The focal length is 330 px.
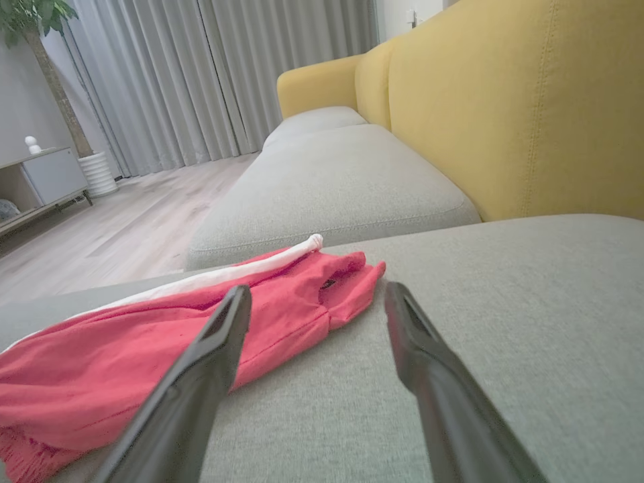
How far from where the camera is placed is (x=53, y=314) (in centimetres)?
37.1

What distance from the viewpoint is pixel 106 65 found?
3.249 metres

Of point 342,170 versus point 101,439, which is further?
point 342,170

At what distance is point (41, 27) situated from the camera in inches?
104.93

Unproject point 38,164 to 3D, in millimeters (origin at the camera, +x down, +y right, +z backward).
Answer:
(-539, -1973, -2244)

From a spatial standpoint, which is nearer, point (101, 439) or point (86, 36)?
point (101, 439)

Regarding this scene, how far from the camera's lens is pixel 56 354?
0.210m

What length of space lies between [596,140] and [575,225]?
16.7 centimetres

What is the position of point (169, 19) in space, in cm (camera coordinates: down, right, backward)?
(-205.1, -140.8, -311.7)

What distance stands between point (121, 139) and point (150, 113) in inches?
17.68

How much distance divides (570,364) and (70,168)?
10.513 feet

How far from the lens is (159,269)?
4.423 ft

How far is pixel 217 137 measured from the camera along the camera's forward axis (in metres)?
3.556

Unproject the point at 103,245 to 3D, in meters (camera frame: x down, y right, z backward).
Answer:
(0.019, -1.188, -1.757)

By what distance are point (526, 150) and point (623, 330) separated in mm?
354

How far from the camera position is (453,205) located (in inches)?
22.80

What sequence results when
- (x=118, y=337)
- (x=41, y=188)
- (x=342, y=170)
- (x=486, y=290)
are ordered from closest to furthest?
(x=118, y=337), (x=486, y=290), (x=342, y=170), (x=41, y=188)

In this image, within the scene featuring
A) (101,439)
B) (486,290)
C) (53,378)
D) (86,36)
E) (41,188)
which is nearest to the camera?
(101,439)

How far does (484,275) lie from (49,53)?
414.3 cm

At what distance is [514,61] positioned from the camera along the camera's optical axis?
0.483m

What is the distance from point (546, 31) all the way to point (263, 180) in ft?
1.923

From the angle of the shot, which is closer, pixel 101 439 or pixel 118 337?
pixel 101 439

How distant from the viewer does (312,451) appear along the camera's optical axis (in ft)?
0.563
